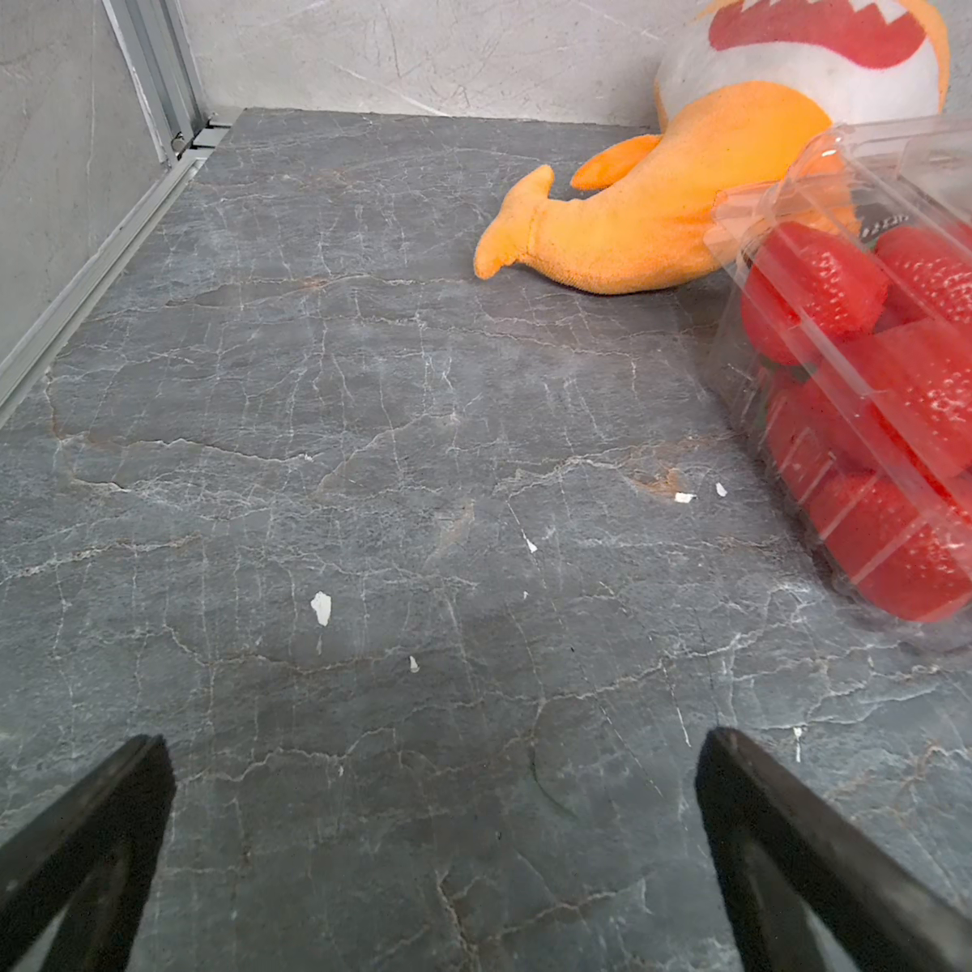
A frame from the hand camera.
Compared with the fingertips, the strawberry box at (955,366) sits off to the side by 12.6cm to the right.
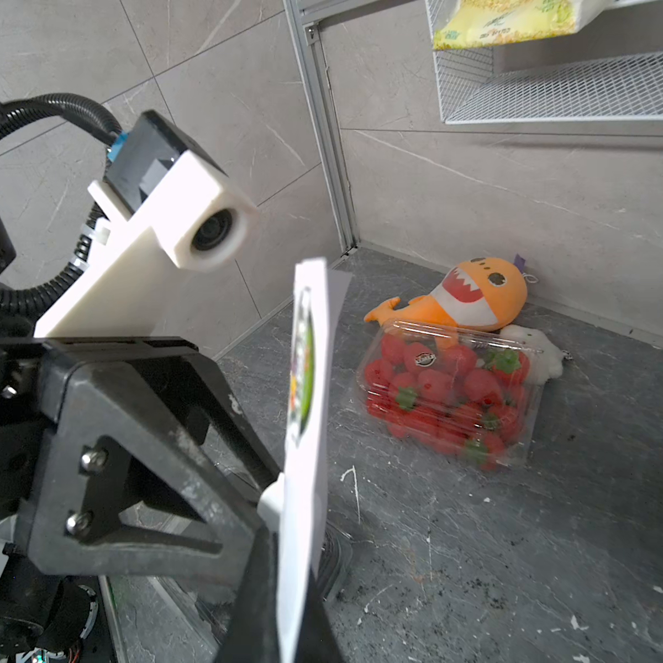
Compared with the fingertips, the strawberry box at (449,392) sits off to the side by 19.7cm to the right.
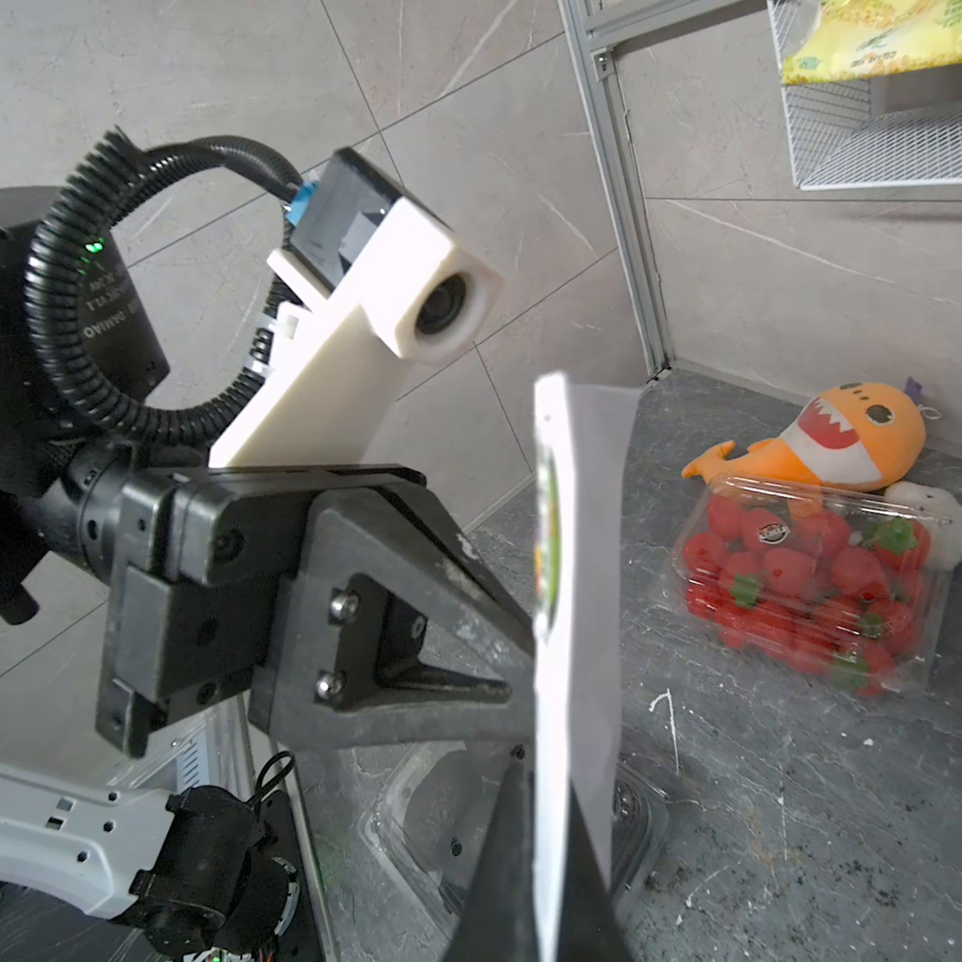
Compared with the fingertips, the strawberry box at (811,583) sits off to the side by 21.6cm to the right.
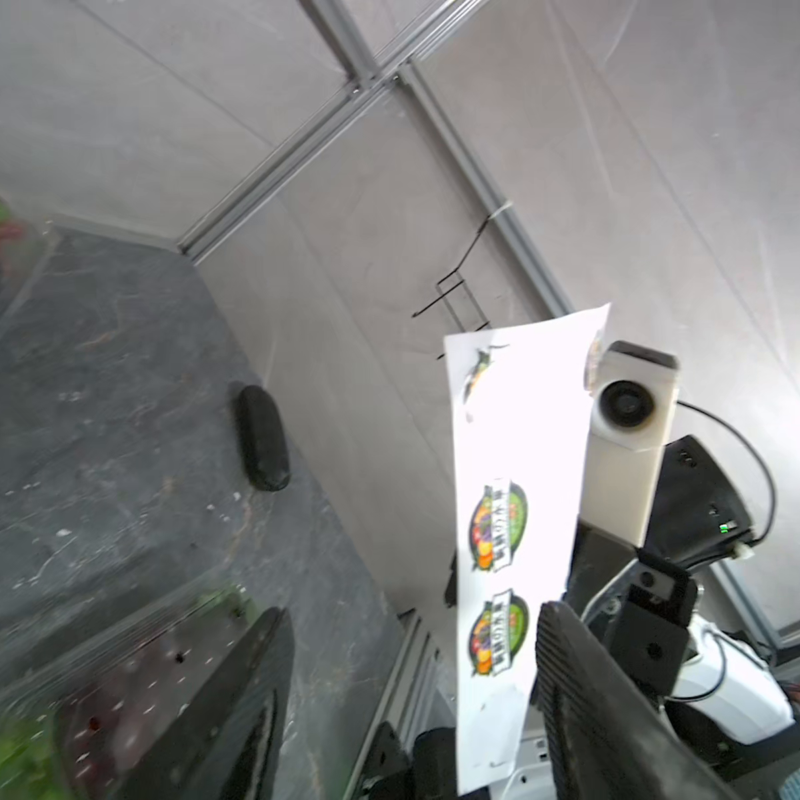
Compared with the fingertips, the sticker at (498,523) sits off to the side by 2.0cm to the right.
